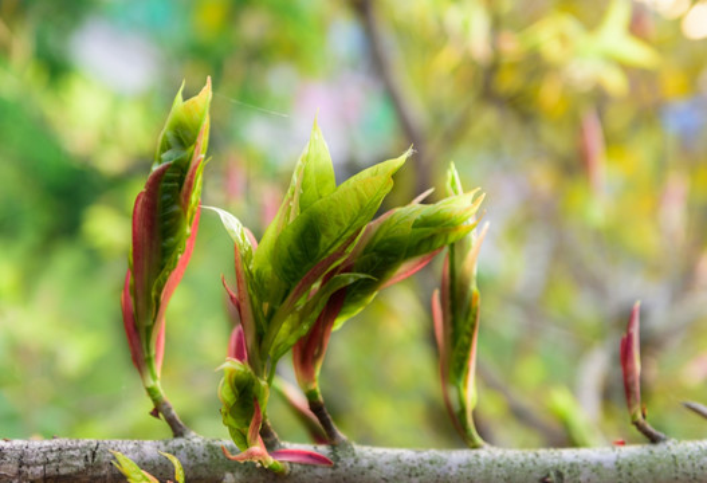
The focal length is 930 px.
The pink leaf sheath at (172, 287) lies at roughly 5.9 inches from the camera.
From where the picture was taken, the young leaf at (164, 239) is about 5.7 inches away.
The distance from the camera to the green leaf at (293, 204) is 5.5 inches.
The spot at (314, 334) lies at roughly 5.9 inches from the camera.
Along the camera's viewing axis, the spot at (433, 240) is 5.7 inches out.
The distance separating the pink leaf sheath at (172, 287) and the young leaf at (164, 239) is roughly 0.4 inches.
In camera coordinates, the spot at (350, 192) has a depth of 5.3 inches.
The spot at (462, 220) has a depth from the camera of 5.6 inches.
